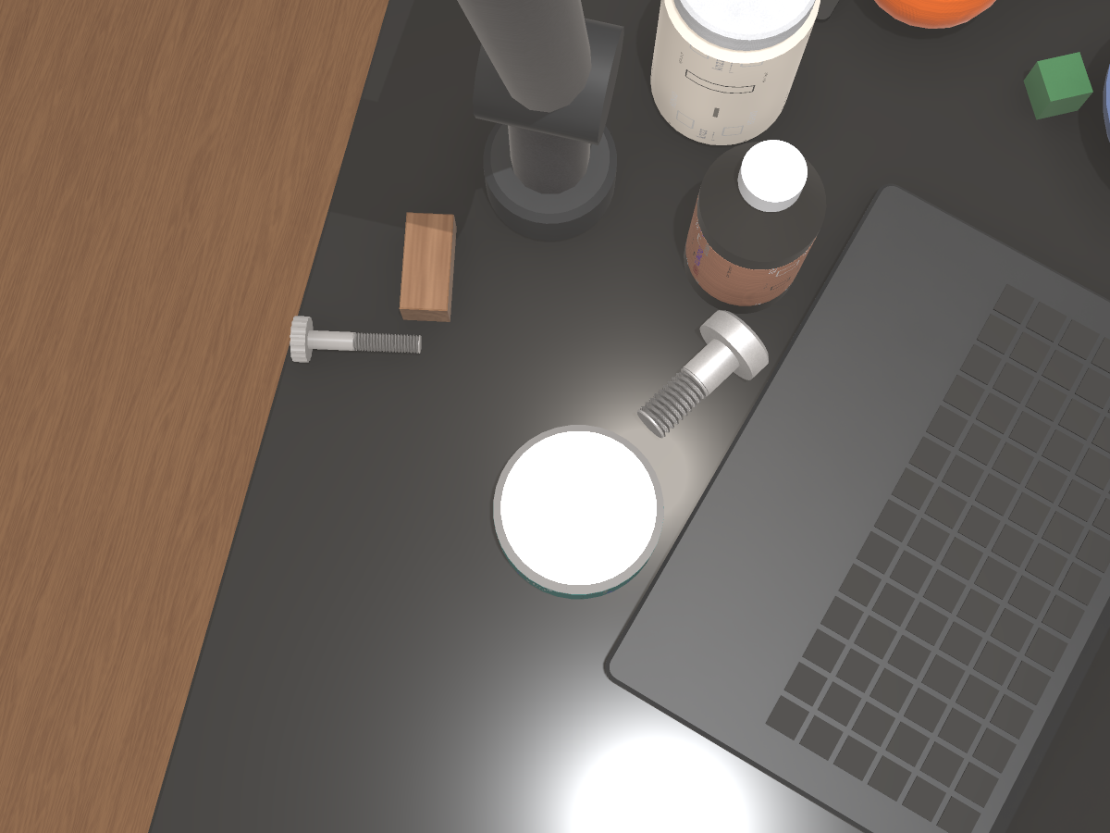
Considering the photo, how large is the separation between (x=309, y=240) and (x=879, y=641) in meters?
0.913

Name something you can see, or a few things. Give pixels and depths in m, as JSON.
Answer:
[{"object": "bolt", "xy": [344, 341], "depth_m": 0.760}, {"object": "block", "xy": [427, 267], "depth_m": 0.763}]

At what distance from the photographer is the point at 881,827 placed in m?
0.712

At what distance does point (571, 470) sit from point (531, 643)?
0.092 meters

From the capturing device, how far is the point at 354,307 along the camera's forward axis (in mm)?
781

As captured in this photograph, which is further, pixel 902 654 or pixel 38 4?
pixel 38 4

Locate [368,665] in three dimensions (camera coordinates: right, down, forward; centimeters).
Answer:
(-9.4, 12.6, 74.1)

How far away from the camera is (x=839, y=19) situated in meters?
0.816

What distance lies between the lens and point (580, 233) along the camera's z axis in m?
0.785

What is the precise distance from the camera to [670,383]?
75.0 cm

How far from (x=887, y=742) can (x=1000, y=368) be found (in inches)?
7.93

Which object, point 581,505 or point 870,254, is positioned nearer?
point 581,505

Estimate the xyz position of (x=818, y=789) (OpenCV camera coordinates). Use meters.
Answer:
(0.129, 0.183, 0.716)

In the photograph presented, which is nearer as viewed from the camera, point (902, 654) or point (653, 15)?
point (902, 654)

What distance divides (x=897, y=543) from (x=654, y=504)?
0.419ft

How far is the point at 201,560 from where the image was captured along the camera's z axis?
1.421m

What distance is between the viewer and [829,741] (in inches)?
28.33

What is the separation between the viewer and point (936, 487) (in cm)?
74.7
